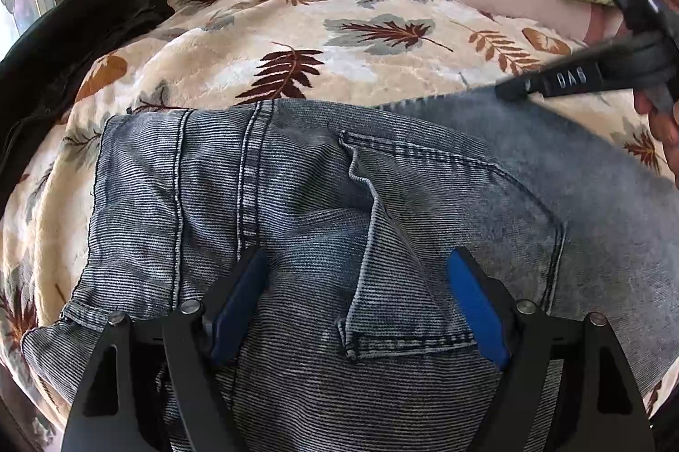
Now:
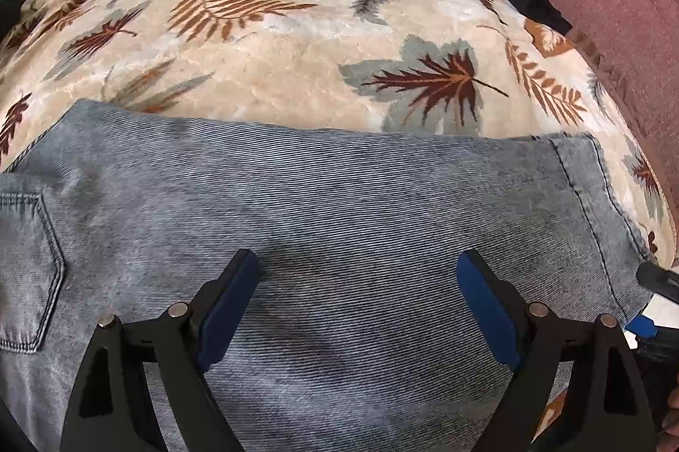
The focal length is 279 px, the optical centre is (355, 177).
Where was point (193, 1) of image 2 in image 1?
[481, 40]
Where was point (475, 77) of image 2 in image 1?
[653, 151]
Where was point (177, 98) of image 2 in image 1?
hidden
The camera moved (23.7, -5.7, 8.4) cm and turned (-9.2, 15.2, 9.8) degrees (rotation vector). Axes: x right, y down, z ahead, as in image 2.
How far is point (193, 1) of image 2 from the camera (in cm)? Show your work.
Match in image 1: (481, 40)
Lens distortion: too large to triangulate
Estimated depth ~ 23.3 cm
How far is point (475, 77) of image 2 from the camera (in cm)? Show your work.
Match in image 1: (653, 151)
Lens distortion: too large to triangulate
Estimated depth ~ 22.7 cm
